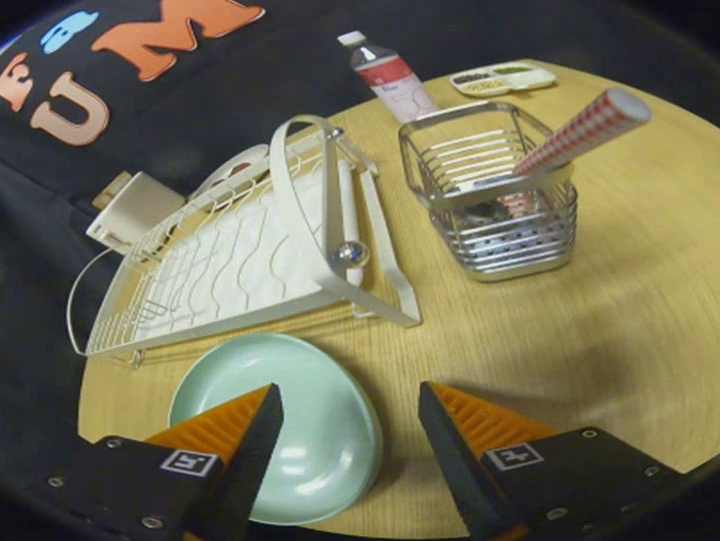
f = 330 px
[request] Find a plate and give the pixel.
[reply] (x=306, y=426)
[request] At which pixel can you see a dish rack, and how far away, in inches?
[reply] (x=247, y=255), 14.9 inches
